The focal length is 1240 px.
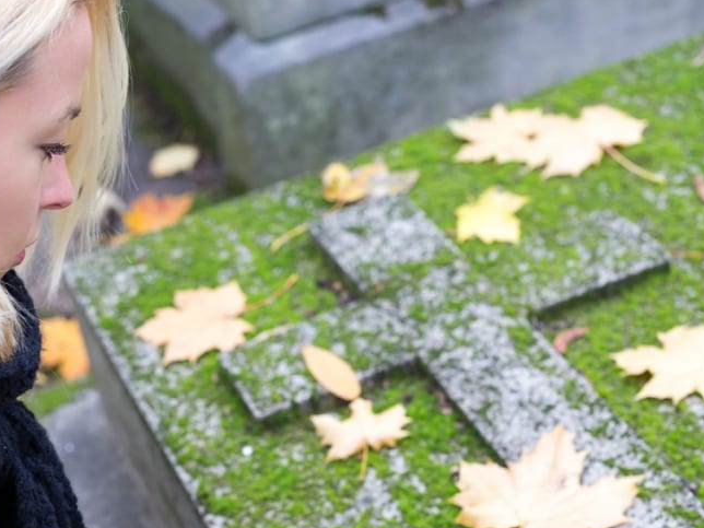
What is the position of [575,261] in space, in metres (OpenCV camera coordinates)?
(0.45, 0.00, 2.50)

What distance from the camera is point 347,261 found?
2.58m

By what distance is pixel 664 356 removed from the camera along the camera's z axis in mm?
2264

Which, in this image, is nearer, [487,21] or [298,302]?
[298,302]

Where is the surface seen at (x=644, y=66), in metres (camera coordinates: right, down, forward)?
(0.73, -0.49, 3.13)

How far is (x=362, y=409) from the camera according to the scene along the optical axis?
2.25 meters

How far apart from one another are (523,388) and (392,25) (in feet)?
5.02

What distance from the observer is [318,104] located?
3531 mm

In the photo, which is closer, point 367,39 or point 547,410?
point 547,410

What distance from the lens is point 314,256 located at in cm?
269

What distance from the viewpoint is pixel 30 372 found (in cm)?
154

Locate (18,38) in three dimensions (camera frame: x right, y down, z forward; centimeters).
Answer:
(-33, -22, 120)

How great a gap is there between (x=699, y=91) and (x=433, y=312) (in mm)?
1003

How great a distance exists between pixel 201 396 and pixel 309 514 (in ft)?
1.27

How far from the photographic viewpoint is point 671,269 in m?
2.48

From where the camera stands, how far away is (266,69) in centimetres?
340

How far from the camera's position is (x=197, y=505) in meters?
2.12

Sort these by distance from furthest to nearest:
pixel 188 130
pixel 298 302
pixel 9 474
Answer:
1. pixel 188 130
2. pixel 298 302
3. pixel 9 474

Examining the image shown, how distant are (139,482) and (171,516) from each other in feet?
1.03

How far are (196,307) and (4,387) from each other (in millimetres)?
1057

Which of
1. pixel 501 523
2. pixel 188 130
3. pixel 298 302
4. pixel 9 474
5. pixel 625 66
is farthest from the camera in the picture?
pixel 188 130

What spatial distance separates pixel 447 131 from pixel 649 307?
2.58 feet
